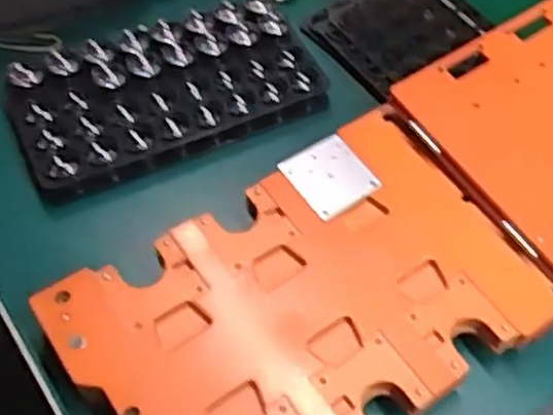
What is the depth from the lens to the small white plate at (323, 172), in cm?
45.3
